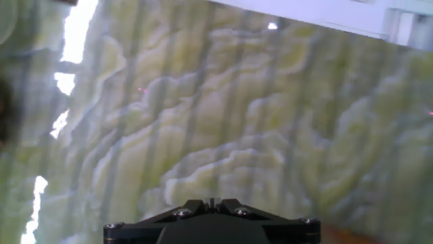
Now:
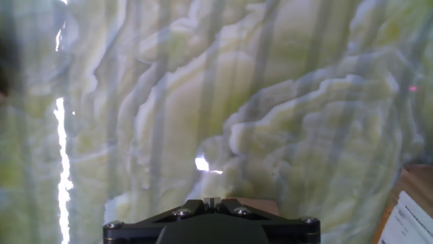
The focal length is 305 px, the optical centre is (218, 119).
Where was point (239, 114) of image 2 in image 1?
[172, 172]
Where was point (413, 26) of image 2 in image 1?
[288, 119]
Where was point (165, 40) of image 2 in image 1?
[124, 114]
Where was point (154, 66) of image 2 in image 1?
[114, 131]
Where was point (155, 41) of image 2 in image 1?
[117, 115]
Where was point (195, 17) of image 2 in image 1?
[146, 102]
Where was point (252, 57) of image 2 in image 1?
[183, 131]
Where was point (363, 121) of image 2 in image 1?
[262, 184]
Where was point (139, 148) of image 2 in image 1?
[93, 194]
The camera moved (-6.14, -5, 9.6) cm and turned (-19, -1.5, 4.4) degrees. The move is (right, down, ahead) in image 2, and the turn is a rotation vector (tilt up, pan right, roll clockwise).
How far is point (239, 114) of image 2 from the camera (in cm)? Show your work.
Match in image 1: (172, 172)
Lens distortion: small
With the camera's turn undone = (172, 172) rotated by (19, 1.5, -4.4) degrees = (181, 73)
Parallax in x = 181 - 239 = -58 px
Pixels from centre = 181 - 218 = -37 px
Depth = (focal length * move right - pixels from centre * move ahead) / parallax = (305 * (-6.14) - (-37) * 9.6) / (-58) = (-1872.7 - (-355.2)) / (-58) = -1517.5 / (-58) = 26.2 cm
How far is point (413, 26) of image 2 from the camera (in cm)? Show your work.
Match in image 1: (288, 119)
Lens distortion: small
With the camera's turn undone = (288, 119) rotated by (19, 1.5, -4.4) degrees = (297, 7)
Parallax in x = 297 - 413 = -116 px
Pixels from centre = 297 - 218 = 79 px
Depth = (focal length * move right - pixels from centre * move ahead) / parallax = (305 * (-6.14) - 79 * 9.6) / (-116) = (-1872.7 - 758.4) / (-116) = -2631.1 / (-116) = 22.7 cm
